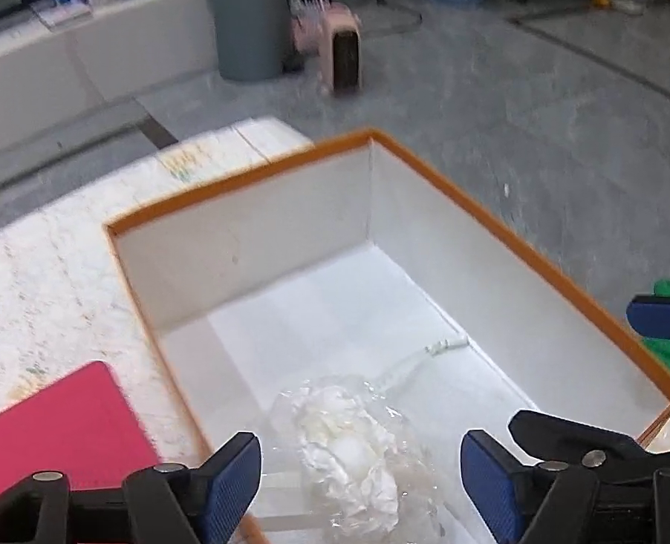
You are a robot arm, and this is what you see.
straight-line distance the grey bin @ (x=248, y=15) to the small pink heater @ (x=345, y=49): 32.9 centimeters
straight-line distance point (x=355, y=234) to point (x=71, y=88): 143.9 centimeters
straight-line distance point (x=639, y=53) to point (x=128, y=230): 239.6 centimeters
straight-line distance point (x=563, y=265) to point (x=428, y=361): 78.4 centimeters
